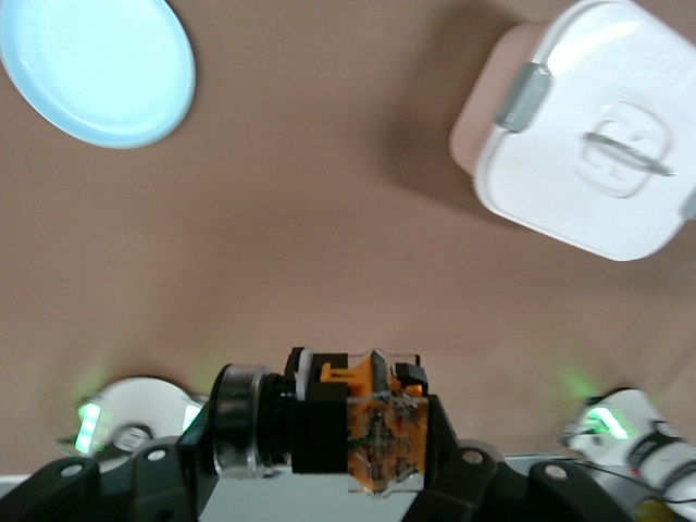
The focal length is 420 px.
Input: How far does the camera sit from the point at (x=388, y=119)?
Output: Looks like 22.2 inches.
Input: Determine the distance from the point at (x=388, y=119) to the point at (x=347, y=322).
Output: Somewhere around 13.2 inches.
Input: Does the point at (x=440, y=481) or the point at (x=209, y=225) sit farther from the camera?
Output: The point at (x=209, y=225) is more distant.
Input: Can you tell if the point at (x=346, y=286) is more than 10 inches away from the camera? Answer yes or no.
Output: Yes.
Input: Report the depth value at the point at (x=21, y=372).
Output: Approximately 24.9 inches.
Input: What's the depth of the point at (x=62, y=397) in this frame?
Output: 26.4 inches.
